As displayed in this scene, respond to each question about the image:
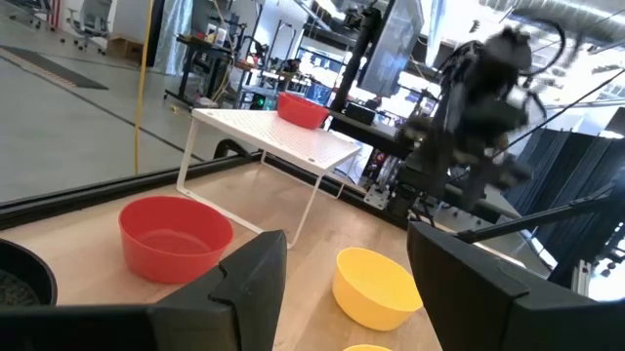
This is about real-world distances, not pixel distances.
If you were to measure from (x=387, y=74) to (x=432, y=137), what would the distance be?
1.005 metres

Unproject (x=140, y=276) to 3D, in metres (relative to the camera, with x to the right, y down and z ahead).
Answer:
(-0.176, 0.098, 0.315)

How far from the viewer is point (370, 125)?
47.72 inches

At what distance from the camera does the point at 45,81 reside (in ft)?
10.632

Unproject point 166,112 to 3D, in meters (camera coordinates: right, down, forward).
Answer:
(-1.854, -0.827, 3.925)

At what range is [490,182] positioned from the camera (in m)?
0.422

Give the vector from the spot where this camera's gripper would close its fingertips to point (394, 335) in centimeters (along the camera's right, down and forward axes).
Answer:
(8.3, 16.7, 26.3)

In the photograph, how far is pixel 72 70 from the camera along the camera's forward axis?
3.787 metres

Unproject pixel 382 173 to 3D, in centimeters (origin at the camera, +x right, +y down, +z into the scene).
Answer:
(19.8, -1.7, 93.3)

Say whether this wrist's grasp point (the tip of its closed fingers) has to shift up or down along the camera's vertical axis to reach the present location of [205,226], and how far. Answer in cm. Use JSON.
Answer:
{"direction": "down", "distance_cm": 4.1}

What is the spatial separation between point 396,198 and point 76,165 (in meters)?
2.192

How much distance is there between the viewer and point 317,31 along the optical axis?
415.0 cm

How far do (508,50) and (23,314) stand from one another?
47.6 centimetres

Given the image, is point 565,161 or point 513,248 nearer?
point 513,248

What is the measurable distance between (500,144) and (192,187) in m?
0.469

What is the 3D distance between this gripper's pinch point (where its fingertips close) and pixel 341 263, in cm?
32.6

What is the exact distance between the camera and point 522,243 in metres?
4.055

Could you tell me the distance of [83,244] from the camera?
12.83 inches

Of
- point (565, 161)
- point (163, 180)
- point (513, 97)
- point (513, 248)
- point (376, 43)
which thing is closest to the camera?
point (513, 97)

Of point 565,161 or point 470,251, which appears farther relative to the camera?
point 565,161

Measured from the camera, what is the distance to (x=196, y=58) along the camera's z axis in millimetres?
4484

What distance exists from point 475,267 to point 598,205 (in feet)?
2.486

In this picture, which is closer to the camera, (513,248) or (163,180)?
(163,180)

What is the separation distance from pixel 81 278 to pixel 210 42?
4213 mm

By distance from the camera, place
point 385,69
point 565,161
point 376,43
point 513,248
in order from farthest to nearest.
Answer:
point 565,161, point 513,248, point 385,69, point 376,43

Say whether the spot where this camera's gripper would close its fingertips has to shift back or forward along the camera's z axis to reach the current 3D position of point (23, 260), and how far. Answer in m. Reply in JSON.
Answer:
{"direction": "forward", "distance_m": 0.141}

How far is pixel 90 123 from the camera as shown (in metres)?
2.722
